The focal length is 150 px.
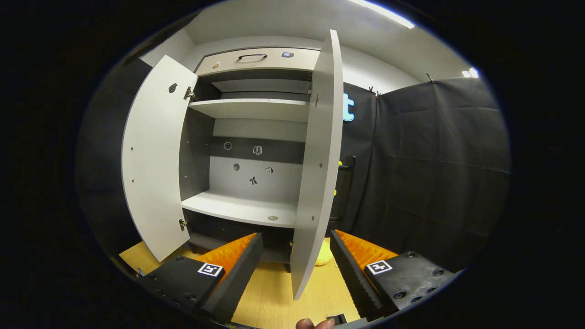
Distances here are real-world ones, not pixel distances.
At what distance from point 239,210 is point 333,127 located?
0.521m

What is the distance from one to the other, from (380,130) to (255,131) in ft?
3.288

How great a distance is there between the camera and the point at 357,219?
3.651ft

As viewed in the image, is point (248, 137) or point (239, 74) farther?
point (248, 137)

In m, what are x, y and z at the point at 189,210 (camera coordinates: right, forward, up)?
(-0.474, 0.520, -0.222)

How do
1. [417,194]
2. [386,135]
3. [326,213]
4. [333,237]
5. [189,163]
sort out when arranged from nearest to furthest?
[333,237]
[326,213]
[189,163]
[417,194]
[386,135]

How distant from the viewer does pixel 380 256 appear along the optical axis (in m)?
0.076

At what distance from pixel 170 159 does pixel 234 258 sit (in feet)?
1.636

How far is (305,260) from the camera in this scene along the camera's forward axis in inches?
9.26

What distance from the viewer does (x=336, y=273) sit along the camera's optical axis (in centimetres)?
52.1

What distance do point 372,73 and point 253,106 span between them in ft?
5.338

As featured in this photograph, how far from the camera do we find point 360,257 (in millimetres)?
83

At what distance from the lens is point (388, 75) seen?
1.252 meters

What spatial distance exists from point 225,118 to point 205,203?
51.1 cm

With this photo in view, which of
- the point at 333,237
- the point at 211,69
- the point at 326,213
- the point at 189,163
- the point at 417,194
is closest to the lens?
the point at 333,237

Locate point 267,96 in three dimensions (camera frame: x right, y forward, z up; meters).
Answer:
(-0.139, 0.681, 0.426)

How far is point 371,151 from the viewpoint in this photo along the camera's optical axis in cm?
111.7

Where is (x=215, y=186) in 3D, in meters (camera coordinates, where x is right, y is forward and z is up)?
(-0.442, 0.744, -0.117)

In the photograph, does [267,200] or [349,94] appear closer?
[267,200]

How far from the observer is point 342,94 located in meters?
0.178

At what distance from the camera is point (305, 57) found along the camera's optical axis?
0.403 meters

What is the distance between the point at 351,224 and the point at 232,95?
1.395 m

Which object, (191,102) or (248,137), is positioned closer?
(191,102)
